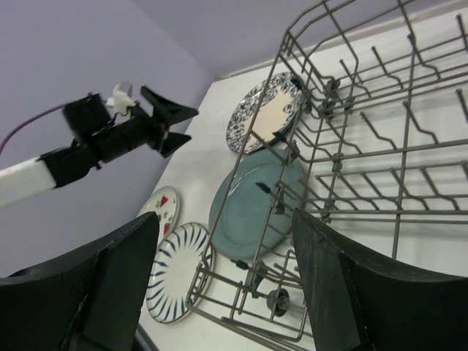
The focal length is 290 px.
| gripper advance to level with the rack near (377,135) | 9.3 in |
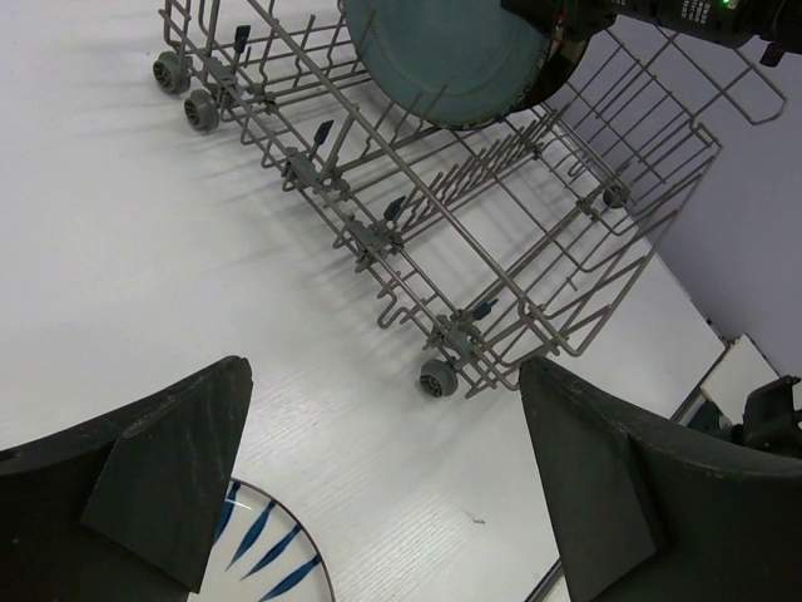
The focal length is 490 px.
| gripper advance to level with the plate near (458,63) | 16.2 in |
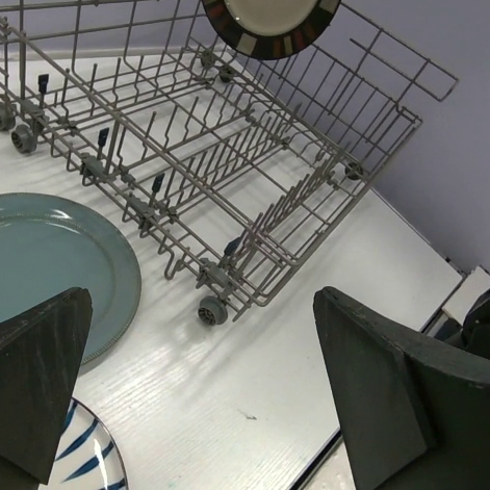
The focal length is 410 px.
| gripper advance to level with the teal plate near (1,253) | 7.2 in |
